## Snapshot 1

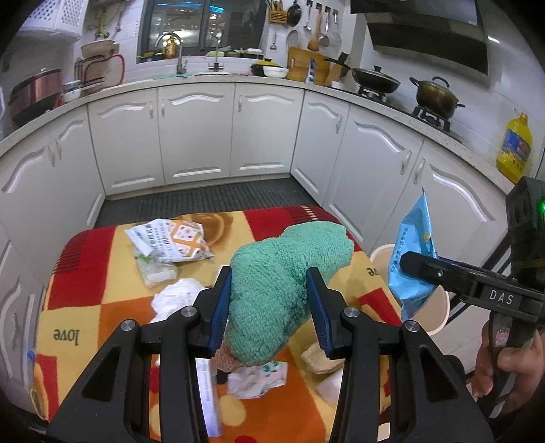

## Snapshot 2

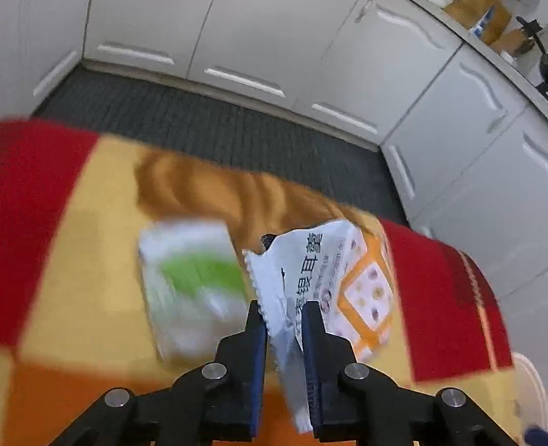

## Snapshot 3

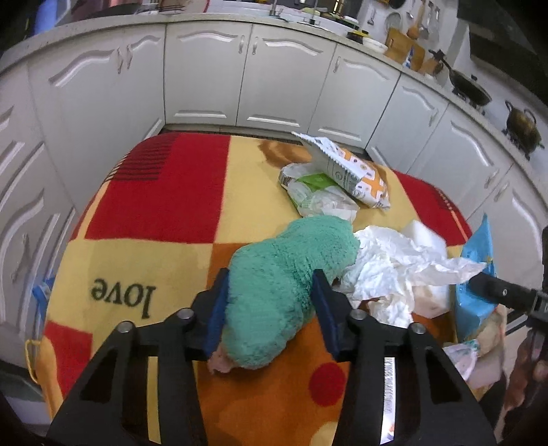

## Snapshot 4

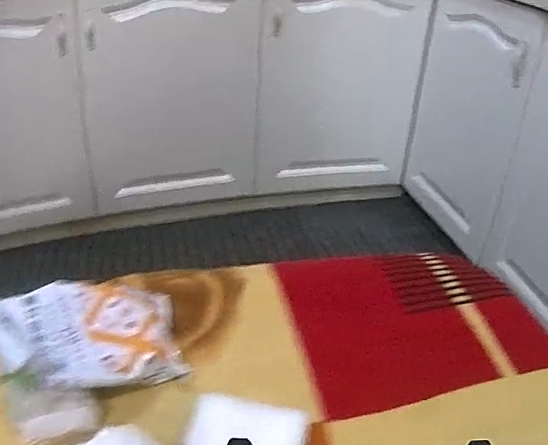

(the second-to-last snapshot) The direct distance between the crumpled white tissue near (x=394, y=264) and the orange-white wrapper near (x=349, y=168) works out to 8.0 cm.
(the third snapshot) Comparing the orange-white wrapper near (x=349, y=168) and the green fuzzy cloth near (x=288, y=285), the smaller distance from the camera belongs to the green fuzzy cloth.
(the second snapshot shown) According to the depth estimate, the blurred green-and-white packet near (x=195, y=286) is 15.5 cm from the camera.
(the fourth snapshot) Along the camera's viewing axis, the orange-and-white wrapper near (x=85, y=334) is 28.6 cm out.
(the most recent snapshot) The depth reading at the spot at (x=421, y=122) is 142.3 cm.
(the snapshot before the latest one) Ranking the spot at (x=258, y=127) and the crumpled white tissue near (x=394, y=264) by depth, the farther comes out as the spot at (x=258, y=127).
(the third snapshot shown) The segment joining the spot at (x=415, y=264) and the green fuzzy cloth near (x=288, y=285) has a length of 9.1 cm.
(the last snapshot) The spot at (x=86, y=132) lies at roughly 124.8 cm from the camera.
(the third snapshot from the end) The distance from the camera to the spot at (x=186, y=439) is 5.2 cm.
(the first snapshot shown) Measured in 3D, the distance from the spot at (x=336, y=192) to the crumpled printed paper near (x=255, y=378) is 109.0 cm.
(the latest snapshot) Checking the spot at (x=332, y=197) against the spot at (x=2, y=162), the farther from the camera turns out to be the spot at (x=332, y=197).
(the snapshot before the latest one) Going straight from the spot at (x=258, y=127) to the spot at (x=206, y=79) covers 44.9 cm.
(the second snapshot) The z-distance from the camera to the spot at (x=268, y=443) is 14.2 cm.
